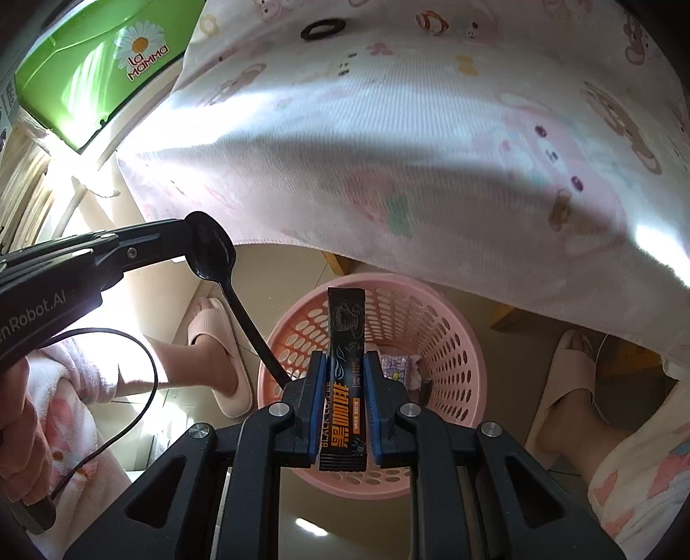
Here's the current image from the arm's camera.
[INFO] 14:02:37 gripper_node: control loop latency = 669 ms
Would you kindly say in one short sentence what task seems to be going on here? A gripper seems to be dropping a black sachet into a basket on the floor.
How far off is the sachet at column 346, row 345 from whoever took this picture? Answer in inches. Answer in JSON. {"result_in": 5.0}
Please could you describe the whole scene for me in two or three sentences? A black gripper holds a dark sachet with orange lettering above a pink perforated basket on a tiled floor, while a second black device at the left is by a black spoon. A table covered with a pale cloth printed with cartoon animals fills the upper part of the view, with a green box to its left. Someone wearing light-coloured slippers is sitting or standing close by.
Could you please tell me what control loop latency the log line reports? The log line reports a control loop latency of 669 ms.
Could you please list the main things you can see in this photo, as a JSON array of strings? ["black sachet", "black spoon", "pink perforated basket", "cartoon-print tablecloth", "black ring", "green box", "slippers", "black grippers", "black cable"]
